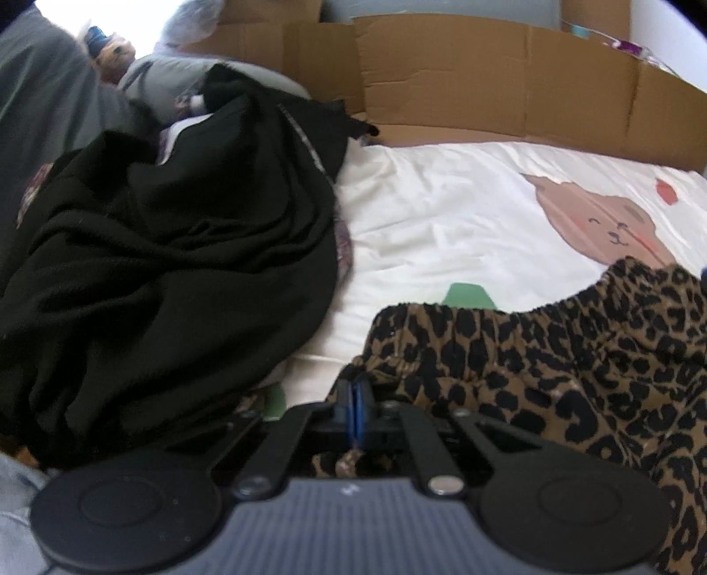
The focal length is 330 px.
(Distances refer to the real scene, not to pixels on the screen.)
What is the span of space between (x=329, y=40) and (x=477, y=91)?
0.826 feet

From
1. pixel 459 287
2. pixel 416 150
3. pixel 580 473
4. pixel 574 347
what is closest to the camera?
pixel 580 473

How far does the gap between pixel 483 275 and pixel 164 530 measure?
0.868ft

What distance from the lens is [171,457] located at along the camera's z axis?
6.2 centimetres

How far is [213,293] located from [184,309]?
2.2 centimetres

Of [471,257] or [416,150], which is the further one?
[416,150]

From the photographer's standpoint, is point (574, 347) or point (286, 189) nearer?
point (574, 347)

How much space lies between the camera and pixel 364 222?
301 millimetres

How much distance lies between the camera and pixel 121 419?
13.3cm

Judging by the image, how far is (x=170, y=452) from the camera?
0.068 metres

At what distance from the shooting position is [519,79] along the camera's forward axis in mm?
373

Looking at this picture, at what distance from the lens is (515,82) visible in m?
0.379

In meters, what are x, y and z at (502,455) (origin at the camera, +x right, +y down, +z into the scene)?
(0.036, 0.034, 0.066)

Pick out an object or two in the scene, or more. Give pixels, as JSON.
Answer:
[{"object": "leopard-print garment", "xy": [552, 362]}]

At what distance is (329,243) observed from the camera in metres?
0.268

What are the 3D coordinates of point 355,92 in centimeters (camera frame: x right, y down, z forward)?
(1.5, -38.3, 49.1)

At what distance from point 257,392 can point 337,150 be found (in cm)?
26.5

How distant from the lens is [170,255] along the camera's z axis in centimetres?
18.1
